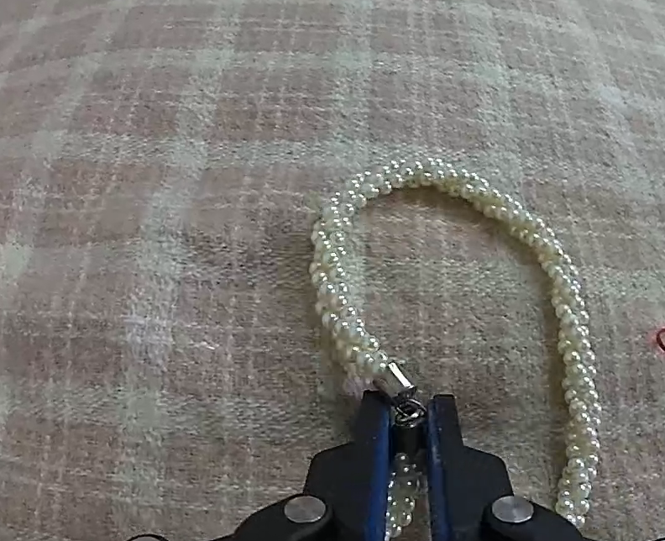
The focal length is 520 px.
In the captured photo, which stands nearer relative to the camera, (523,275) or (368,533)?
(368,533)

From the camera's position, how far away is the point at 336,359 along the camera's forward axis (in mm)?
124

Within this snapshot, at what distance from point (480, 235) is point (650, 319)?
5.7 cm

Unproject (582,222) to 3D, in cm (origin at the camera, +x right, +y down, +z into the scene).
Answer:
(7.5, -1.5, 14.4)

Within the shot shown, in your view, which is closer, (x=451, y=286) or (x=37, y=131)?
(x=451, y=286)

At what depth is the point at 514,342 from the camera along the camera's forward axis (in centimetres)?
12.7

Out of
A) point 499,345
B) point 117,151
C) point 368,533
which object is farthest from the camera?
point 117,151

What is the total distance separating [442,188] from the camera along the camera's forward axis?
14.7 centimetres

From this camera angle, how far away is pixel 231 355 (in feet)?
0.41

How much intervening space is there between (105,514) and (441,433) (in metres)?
0.08

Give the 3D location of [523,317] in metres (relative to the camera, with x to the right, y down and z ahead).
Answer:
(0.050, 0.012, 0.130)

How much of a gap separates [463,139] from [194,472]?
0.405ft

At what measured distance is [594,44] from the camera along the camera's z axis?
18.4 centimetres

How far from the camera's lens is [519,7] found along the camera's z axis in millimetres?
192

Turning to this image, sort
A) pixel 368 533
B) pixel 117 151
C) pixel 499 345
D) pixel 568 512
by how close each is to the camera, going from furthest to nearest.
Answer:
pixel 117 151 > pixel 499 345 > pixel 568 512 > pixel 368 533

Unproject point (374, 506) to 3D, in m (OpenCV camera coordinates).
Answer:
(0.006, 0.039, 0.079)

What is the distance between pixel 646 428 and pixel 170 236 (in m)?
0.14

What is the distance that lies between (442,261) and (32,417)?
118 mm

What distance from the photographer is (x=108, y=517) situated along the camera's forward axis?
10.6 cm

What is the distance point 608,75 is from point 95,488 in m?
0.22

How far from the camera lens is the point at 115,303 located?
12.9 centimetres

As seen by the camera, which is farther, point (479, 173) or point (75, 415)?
point (479, 173)

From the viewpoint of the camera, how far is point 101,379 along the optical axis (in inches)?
4.75
